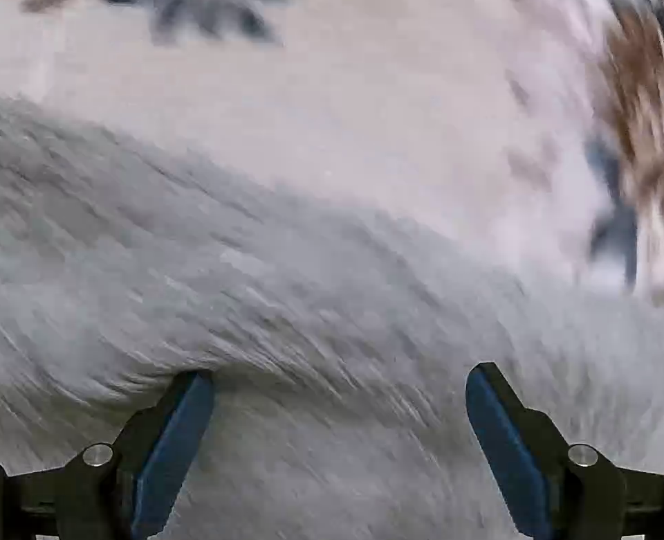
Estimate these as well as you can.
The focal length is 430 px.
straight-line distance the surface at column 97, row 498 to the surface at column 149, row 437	2.3 cm.
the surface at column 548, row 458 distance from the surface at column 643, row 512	2.5 cm.
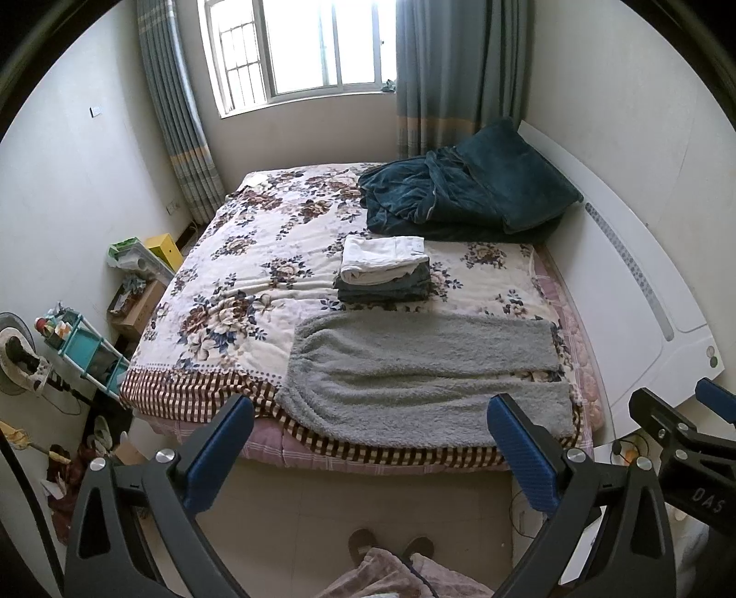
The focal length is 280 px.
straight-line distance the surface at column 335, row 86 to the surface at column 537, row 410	221.9 cm.
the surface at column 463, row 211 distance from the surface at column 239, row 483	152.5 cm.
